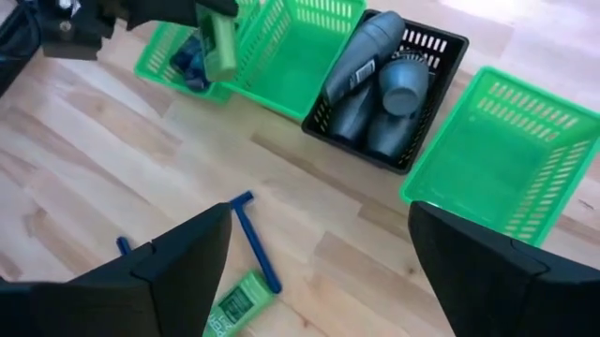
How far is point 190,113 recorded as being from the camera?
1.322ft

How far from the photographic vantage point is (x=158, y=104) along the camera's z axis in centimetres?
41.7

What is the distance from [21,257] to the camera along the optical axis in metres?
0.40

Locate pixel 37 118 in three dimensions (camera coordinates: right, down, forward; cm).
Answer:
(-39.2, -7.2, 45.4)

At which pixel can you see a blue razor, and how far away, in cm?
(255, 241), 33.5 cm

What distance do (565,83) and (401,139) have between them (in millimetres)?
195

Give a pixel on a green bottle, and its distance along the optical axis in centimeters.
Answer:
[234, 304], 30.7 centimeters

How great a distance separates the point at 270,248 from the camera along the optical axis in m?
0.34

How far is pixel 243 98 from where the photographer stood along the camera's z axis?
1.290 ft

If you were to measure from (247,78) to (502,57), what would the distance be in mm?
293

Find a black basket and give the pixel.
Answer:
(389, 89)

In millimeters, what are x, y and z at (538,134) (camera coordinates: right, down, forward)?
(240, -32, 302)

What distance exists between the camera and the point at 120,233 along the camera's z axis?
0.38 meters

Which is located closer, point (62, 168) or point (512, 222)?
point (512, 222)

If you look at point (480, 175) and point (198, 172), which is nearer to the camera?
point (480, 175)

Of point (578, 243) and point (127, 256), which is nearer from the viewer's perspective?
point (127, 256)

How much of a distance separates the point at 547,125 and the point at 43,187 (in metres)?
0.61

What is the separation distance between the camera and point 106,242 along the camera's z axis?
380 millimetres

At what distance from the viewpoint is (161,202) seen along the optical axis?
0.38m

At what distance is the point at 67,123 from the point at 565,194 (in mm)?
594
